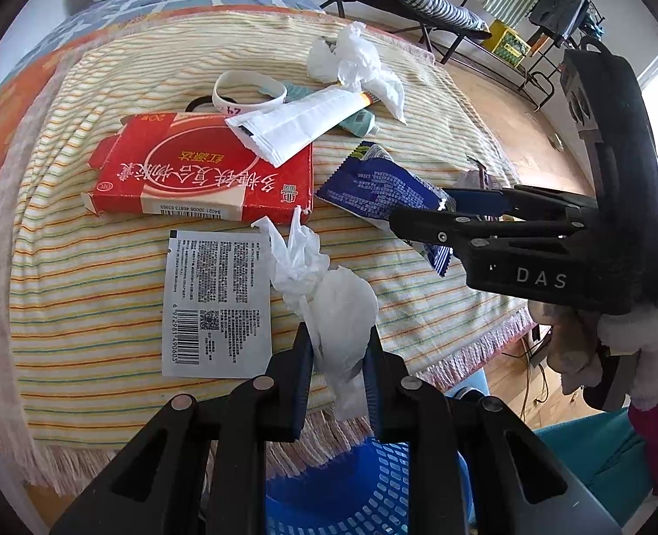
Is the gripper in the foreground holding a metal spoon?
No, the gripper is holding a crumpled white tissue.
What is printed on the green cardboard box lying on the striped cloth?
The cardboard box is red rather than green, and it bears white and yellow lettering.
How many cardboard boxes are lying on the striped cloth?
One box
The silver sachet at pixel [216, 302] — depth?
about 13.3 centimetres
Which one is farther, camera-wise: the crumpled white tissue wad at pixel [334, 311] or the blue wrapper at pixel [378, 192]?
the blue wrapper
Would you say point [159, 293] is behind point [318, 114], depth-wise, from the camera's view?
no
Of point [536, 298] and point [468, 302], which sits deeper in the scene?
point [468, 302]
